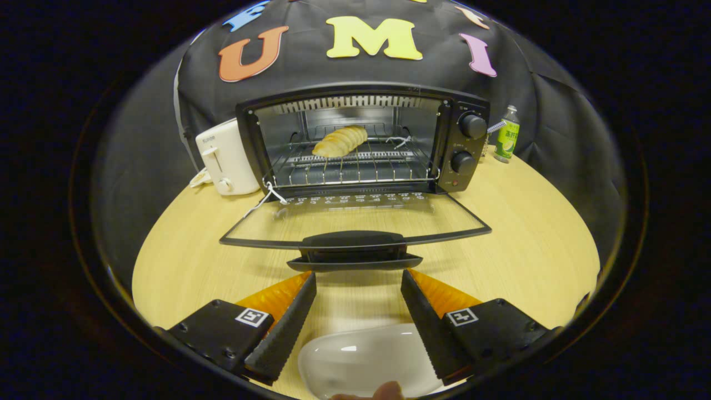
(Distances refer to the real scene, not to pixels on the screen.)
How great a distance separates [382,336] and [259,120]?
0.301 m

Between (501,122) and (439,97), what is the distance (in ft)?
0.907

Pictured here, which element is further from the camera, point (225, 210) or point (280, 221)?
point (225, 210)

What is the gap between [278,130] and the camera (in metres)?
0.246

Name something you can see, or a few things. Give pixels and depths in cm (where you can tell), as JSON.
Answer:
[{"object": "pale wood-grain round tabletop", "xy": [527, 244]}, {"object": "wire rack", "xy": [355, 169]}, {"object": "white plastic pop-up toaster", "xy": [222, 158], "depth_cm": 22.6}, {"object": "black boxy toaster oven", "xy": [464, 183], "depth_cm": 24.4}, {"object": "small green-labelled bottle", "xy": [506, 136]}, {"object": "toaster oven door", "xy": [355, 220], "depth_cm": 23.6}]

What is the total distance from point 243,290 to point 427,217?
256 mm

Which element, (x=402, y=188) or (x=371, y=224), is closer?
(x=371, y=224)

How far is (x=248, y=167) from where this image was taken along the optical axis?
0.831ft

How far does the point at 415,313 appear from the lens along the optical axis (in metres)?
0.098

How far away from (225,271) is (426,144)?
0.338 m

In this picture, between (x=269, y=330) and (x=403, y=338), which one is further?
(x=403, y=338)

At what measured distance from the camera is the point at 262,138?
0.201 m

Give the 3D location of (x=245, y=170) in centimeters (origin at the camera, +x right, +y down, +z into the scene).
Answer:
(-19.1, -7.0, 25.4)

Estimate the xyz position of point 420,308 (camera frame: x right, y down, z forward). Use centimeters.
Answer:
(3.7, 7.2, 9.2)

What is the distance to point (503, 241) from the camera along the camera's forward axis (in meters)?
0.194

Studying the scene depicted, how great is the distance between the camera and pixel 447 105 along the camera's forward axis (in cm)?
16.4

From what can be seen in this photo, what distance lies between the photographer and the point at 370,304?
14.9cm

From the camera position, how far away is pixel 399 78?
0.463 meters
